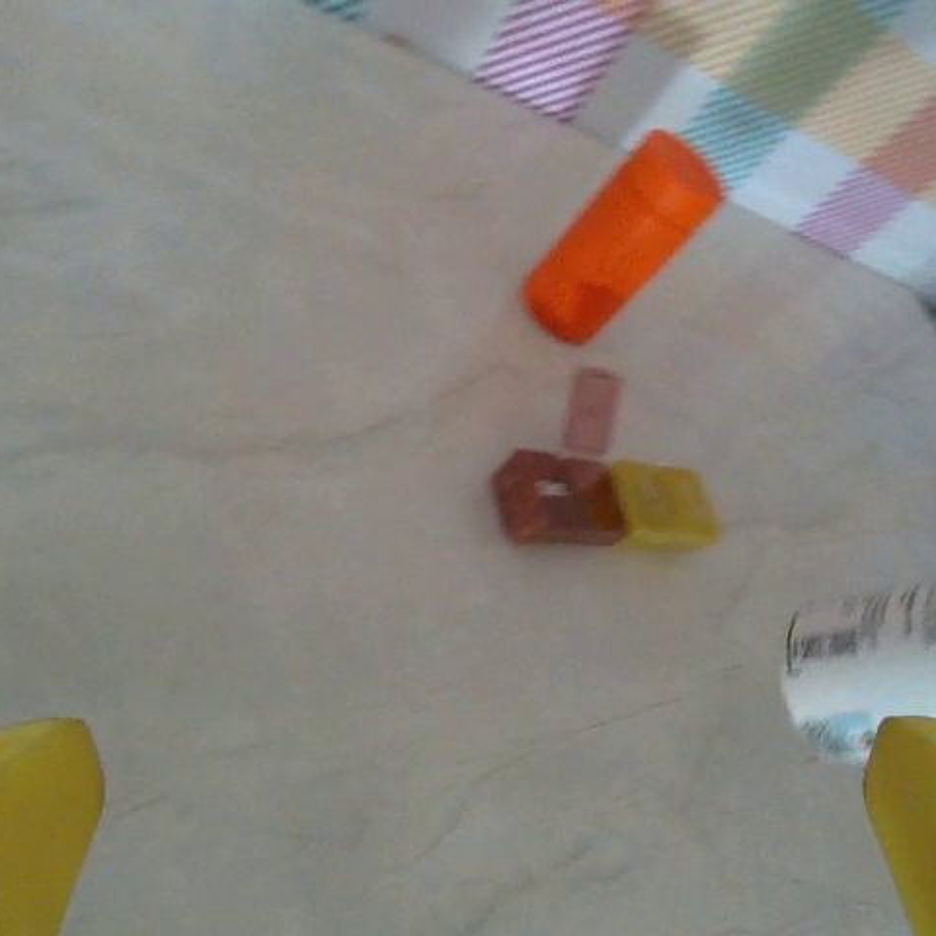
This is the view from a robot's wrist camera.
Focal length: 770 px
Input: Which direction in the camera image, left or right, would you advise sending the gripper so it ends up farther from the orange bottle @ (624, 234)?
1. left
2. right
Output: 1.
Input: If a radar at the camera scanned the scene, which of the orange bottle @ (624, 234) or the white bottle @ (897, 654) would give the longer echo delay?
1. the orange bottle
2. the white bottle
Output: 1.
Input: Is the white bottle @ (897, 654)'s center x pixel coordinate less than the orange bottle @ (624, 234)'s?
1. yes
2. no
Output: 2.
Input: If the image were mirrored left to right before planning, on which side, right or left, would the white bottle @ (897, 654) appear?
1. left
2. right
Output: 1.
